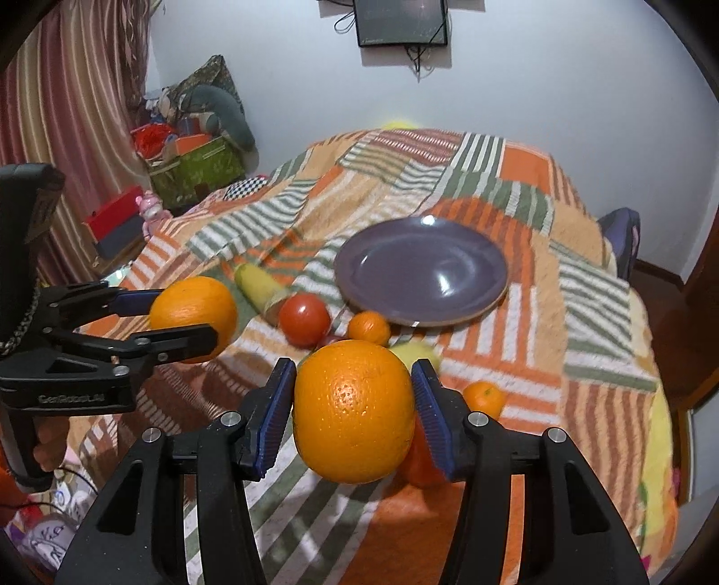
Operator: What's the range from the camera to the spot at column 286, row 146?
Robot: 140.3cm
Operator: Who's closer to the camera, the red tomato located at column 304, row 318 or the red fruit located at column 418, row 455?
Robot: the red fruit
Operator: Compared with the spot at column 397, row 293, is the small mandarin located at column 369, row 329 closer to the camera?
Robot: yes
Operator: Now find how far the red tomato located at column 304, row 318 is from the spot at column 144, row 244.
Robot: 99.8cm
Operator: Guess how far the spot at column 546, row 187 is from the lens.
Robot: 42.0cm
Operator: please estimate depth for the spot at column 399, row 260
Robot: 31.7cm
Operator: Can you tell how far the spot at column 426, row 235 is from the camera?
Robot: 33.8cm
